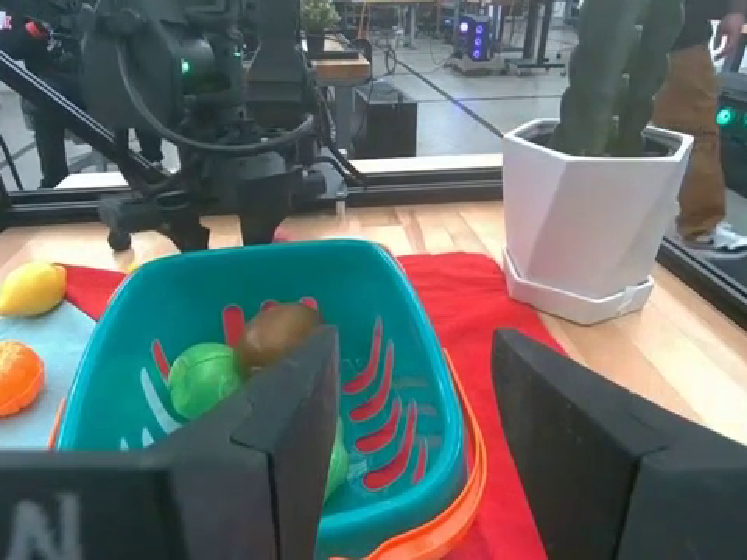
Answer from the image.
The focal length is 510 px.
Query: If this photo were flipped vertically, which side would the small teal plastic basket at 189,297 be on, left or right?
Result: left
Query: Which side of the gripper, left or right, faces toward the green ball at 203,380 in the camera image?
Result: left
